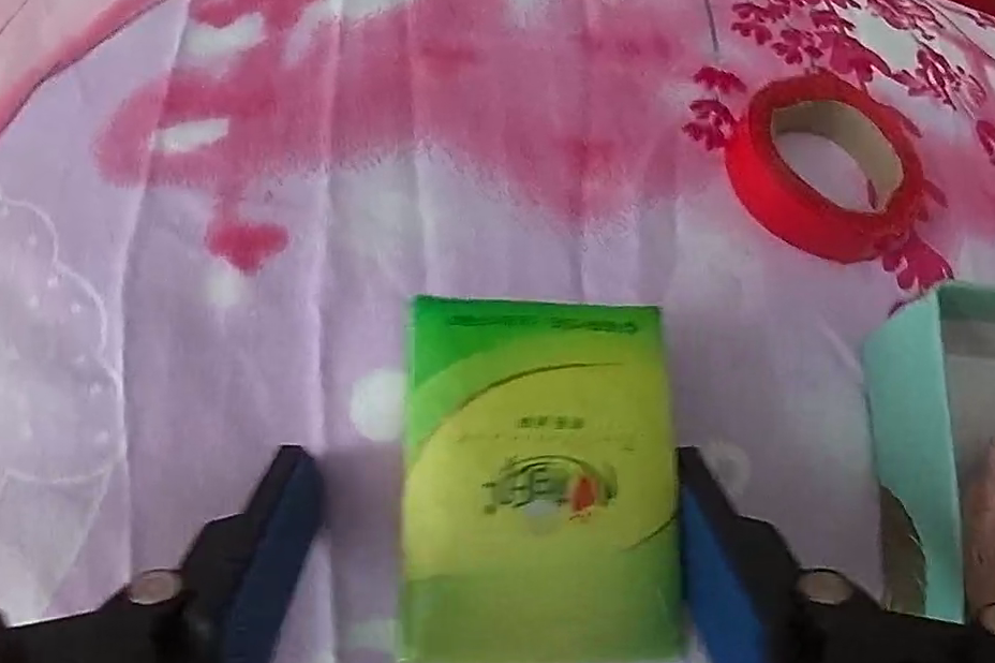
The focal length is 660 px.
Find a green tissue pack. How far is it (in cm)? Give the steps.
Location: (536, 436)
Edges: (404, 482), (675, 488)
Size in pixels = √((675 - 404)² + (488 - 482)²) = 271 px
Actual size ≈ 4.4 cm
Distance = focal length · actual size / size in pixels = 660 · 4.4 / 271 = 10.7 cm
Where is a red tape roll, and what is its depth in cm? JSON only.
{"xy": [821, 102], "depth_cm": 15.9}
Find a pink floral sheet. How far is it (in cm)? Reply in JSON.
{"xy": [95, 204], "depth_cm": 13.7}
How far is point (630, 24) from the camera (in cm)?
18.0
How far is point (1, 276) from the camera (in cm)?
12.6
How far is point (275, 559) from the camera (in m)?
0.089
